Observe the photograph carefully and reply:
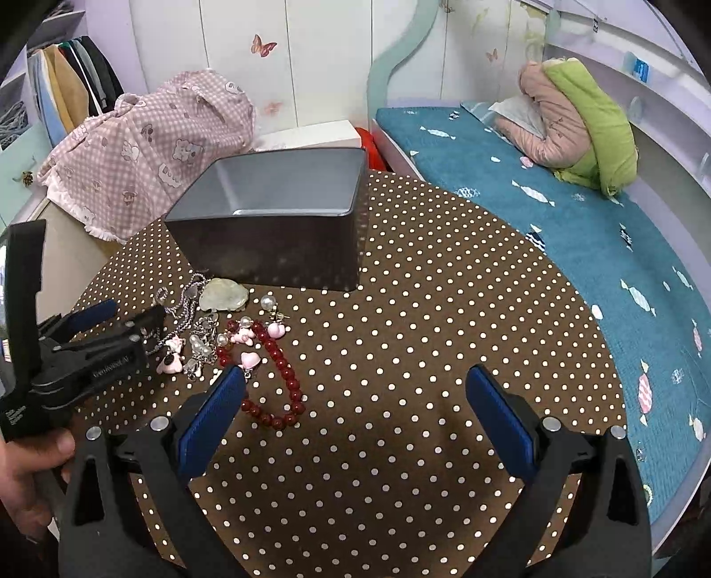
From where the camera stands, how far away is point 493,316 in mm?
179

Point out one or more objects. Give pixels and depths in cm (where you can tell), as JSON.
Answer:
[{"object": "red bead bracelet", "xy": [286, 373]}, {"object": "teal cover", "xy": [556, 222], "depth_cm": 66.5}, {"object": "open grey box", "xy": [276, 222], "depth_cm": 15.3}, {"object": "pink checked cloth", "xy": [147, 150], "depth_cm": 51.2}]

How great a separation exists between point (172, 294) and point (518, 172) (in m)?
1.102

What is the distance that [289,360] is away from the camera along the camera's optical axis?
0.168m

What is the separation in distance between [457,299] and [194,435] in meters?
0.180

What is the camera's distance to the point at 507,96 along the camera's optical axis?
1182mm

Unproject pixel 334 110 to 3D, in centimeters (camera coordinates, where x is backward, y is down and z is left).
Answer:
(-121.4, -93.4, 10.7)

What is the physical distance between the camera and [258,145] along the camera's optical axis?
107.2 cm

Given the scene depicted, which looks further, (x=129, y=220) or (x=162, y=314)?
(x=129, y=220)

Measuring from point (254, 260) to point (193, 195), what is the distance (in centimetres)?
8.7

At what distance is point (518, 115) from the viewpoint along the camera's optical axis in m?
0.901

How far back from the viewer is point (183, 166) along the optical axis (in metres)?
0.689

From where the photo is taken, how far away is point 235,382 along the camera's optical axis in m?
0.097

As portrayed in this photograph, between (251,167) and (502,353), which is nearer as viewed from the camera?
(502,353)

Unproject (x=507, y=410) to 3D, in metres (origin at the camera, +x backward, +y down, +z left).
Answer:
(-0.074, 0.040, -0.050)

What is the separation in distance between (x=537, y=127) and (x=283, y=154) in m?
1.206

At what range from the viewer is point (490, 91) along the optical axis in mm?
1164

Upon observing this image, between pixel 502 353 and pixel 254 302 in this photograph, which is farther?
pixel 254 302
